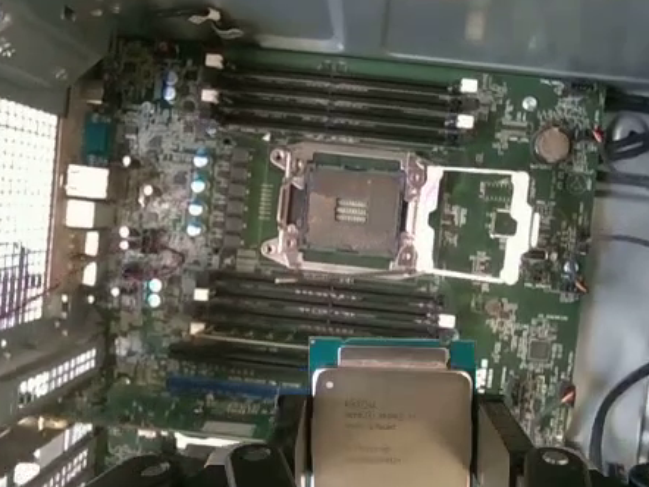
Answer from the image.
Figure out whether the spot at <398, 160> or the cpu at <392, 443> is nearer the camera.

The cpu at <392, 443>, I think.

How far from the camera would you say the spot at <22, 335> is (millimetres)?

Its depth is about 303mm.

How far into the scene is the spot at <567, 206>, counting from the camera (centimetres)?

It's roughly 34.1cm from the lens.

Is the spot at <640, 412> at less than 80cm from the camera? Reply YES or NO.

YES

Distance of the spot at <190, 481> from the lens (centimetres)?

Around 10.7cm.

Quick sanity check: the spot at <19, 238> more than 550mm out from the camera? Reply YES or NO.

NO

